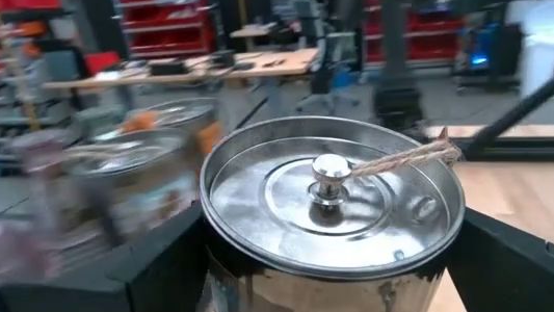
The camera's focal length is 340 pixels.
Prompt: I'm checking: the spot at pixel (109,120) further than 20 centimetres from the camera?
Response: Yes

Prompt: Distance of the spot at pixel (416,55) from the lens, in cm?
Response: 401.1 centimetres

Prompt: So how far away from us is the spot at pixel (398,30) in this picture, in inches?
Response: 22.7 inches

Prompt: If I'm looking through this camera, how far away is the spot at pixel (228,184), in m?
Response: 0.090 metres

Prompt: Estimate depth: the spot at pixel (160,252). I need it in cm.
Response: 7.1 centimetres

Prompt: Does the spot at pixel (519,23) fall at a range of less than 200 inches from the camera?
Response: Yes

